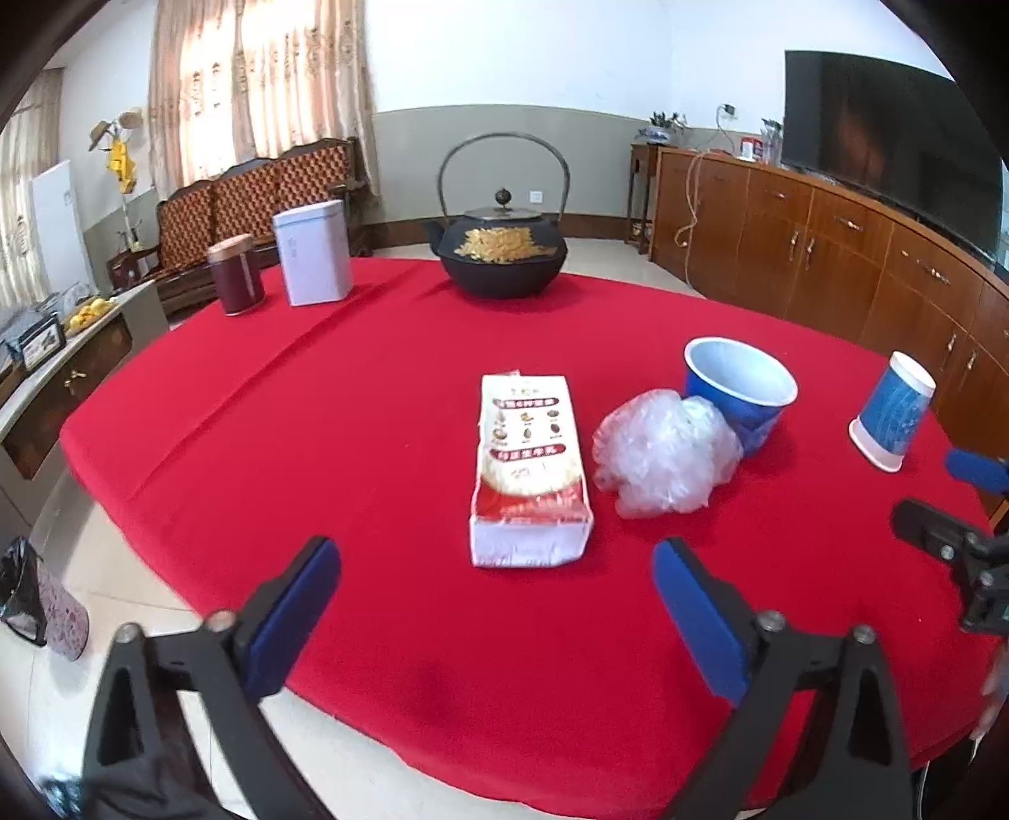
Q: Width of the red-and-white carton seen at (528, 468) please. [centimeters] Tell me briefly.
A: The red-and-white carton seen at (528, 468) measures 4.9 cm across.
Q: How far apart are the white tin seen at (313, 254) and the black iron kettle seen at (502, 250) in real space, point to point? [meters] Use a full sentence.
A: The 3D distance between the white tin seen at (313, 254) and the black iron kettle seen at (502, 250) comes to 0.228 m.
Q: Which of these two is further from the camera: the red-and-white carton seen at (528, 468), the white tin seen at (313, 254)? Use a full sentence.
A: Between the white tin seen at (313, 254) and the red-and-white carton seen at (528, 468), the one that lies farther from the camera is the white tin.
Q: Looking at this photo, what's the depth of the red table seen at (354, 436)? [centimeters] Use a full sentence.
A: The camera is separated from the red table seen at (354, 436) by 24.1 cm.
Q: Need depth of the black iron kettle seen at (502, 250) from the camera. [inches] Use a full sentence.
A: Along the camera's viewing axis, the black iron kettle seen at (502, 250) is 14.0 in out.
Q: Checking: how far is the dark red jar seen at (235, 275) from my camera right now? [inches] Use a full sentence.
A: The distance from the camera to the dark red jar seen at (235, 275) is 15.8 in.
